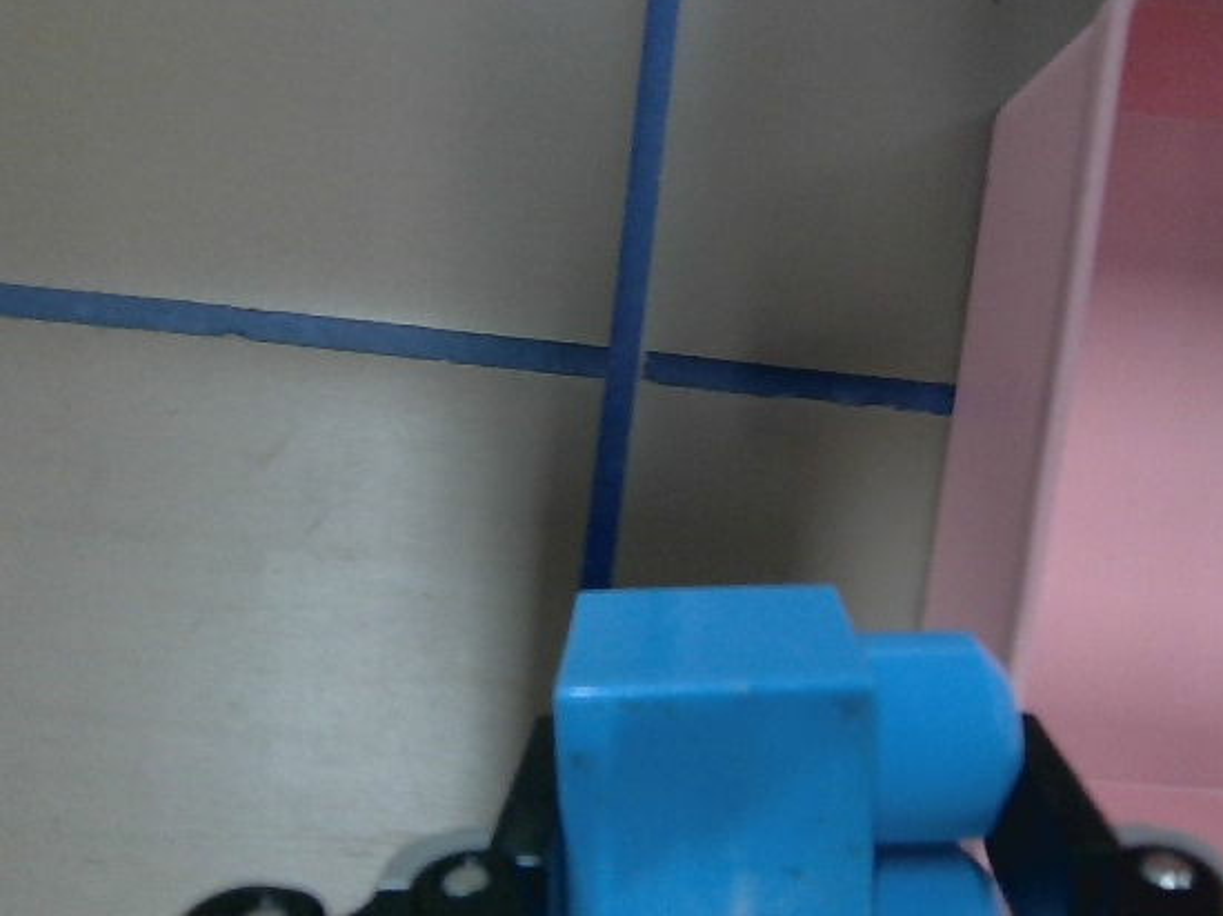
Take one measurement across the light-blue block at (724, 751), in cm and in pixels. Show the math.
Actual span ≈ 4.0 cm
Endpoints: (559, 751), (872, 751)
Span in pixels = 872 - 559 = 313 px
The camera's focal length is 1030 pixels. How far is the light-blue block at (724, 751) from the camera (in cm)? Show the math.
Depth = focal length × actual span / span in pixels = 1030 × 4.0 / 313 = 13.2 cm
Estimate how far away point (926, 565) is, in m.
0.34
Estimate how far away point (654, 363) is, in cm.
33.2
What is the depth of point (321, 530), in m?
0.33
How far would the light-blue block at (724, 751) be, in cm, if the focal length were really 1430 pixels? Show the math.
Depth = focal length × actual span / span in pixels = 1430 × 4.0 / 313 = 18.3 cm
